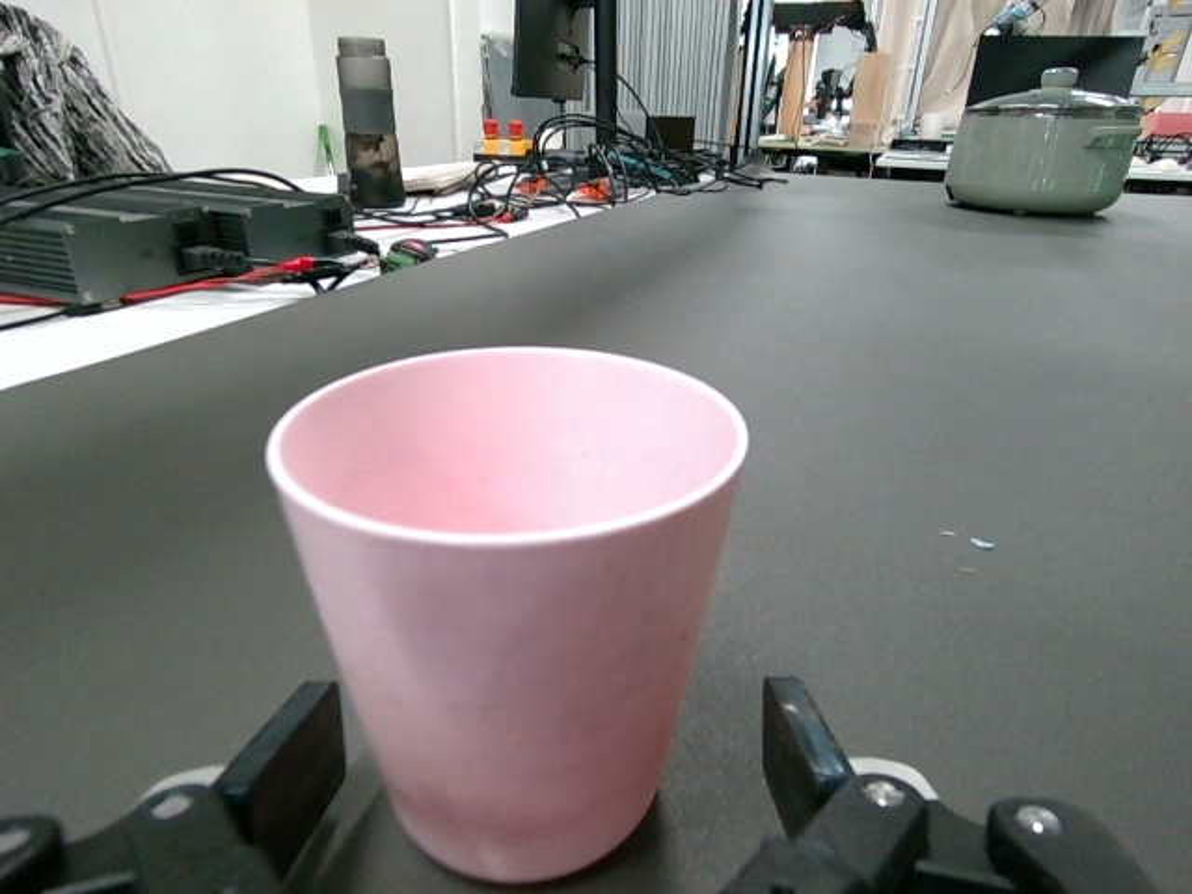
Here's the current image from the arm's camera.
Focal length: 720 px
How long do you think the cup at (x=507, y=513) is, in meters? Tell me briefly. Judging from the image, the cup at (x=507, y=513) is about 0.097 meters long.
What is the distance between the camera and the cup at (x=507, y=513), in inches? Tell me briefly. From the lens, the cup at (x=507, y=513) is about 6.1 inches away.
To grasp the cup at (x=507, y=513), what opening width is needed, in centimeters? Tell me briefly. To grasp the cup at (x=507, y=513), the gripper must open about 6.4 centimeters.
